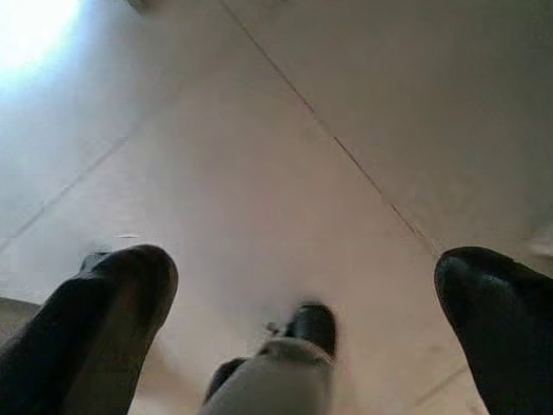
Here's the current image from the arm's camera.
[request] How far from the camera would you say point 162,369 is? Answer in millimeters.
[reply] The z-distance from the camera to point 162,369 is 648 millimetres.
[request] Distance of point 174,356 from the lens? Answer in millimeters.
[reply] Measured from the camera, point 174,356 is 646 millimetres away.
[request] How far is point 169,212 from me, looking through this camera? Answer in millimeters.
[reply] The camera sees point 169,212 at a depth of 657 millimetres.
[request] If I'm looking through this camera, how far away is point 362,229? Answer in millimeters.
[reply] In this image, the depth of point 362,229 is roughly 620 millimetres.
[request] Say the depth of point 459,189. Answer in millimeters.
[reply] Looking through the camera, point 459,189 is about 621 millimetres away.
[request] Along the viewing direction, how far away is point 238,257? Answer in millimeters.
[reply] Measured from the camera, point 238,257 is 639 millimetres away.
[request] What's the z-distance of point 282,146 from the camera? Answer in millimeters.
[reply] The range from the camera to point 282,146 is 639 millimetres.
